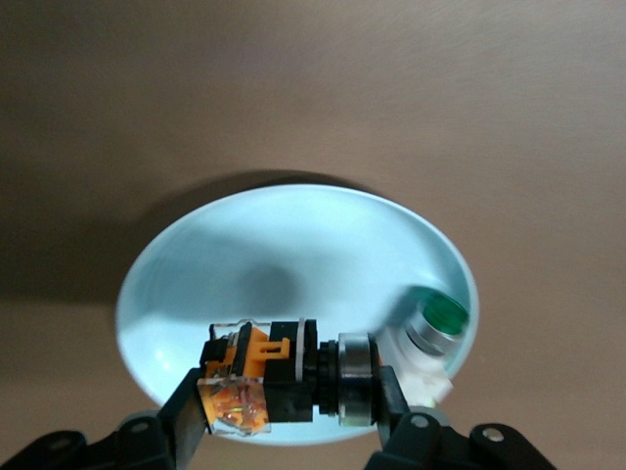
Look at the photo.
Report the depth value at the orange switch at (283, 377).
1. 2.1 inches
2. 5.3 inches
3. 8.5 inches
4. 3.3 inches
2
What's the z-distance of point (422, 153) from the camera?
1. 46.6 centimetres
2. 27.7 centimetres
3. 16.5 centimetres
3
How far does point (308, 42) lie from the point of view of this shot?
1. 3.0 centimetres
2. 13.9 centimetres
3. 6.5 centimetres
2
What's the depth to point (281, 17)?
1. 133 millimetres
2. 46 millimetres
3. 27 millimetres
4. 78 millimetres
1
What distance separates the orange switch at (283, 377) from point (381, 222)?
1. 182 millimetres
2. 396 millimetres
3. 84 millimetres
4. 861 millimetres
3
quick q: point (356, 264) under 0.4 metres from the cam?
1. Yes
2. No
1
